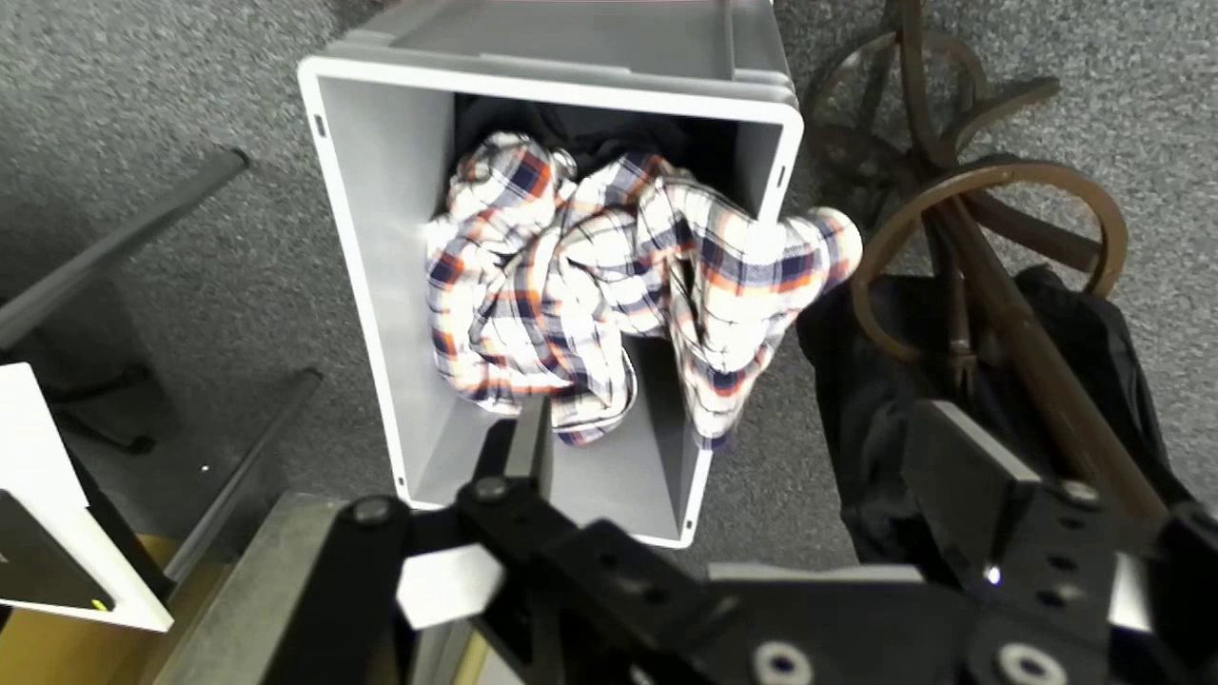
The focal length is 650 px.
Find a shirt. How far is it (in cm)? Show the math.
Location: (619, 253)
Opposite edges: (428, 242), (775, 349)
Size in pixels = sqrt((775 - 428)^2 + (349 - 242)^2) = 363 px
Real size ≈ 43.0 cm
Distance from the camera = focal length * real size / size in pixels = 650 * 43.0 / 363 = 77.0 cm
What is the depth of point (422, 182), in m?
0.76
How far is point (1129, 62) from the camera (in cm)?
107.7
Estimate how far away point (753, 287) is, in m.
0.58
